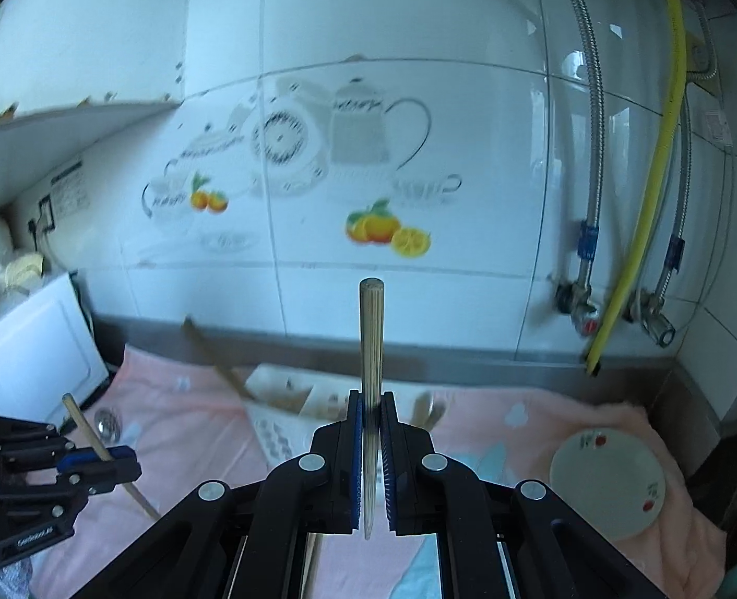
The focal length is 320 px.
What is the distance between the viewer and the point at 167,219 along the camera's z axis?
40.8 cm

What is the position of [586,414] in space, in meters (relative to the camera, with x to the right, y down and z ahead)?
(0.317, 0.160, 0.364)

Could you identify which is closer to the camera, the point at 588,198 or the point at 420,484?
the point at 420,484

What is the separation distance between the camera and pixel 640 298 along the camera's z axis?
309 mm

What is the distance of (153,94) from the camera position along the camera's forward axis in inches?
10.56

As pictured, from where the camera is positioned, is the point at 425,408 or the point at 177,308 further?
the point at 177,308

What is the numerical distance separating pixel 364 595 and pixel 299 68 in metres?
0.575

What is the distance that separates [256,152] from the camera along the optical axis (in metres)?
0.348

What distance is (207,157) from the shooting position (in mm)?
359

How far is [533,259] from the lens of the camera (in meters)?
0.351

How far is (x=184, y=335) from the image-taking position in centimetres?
47.6

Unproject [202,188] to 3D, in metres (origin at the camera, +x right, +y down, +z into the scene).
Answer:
(-0.225, -0.155, 0.380)

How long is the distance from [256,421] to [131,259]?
0.391m

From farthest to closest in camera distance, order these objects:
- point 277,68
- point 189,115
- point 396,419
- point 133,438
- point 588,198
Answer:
point 133,438, point 189,115, point 277,68, point 588,198, point 396,419

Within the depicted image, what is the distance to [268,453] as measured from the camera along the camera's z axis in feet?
1.110

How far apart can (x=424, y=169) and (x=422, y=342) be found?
223mm

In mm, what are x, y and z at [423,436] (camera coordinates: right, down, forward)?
(17, 42, 92)

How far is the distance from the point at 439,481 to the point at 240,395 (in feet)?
0.914

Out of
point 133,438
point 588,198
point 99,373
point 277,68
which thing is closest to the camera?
point 588,198

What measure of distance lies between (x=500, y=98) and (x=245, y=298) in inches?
16.66

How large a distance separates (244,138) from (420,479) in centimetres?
40.2

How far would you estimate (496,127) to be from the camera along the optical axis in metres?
0.293
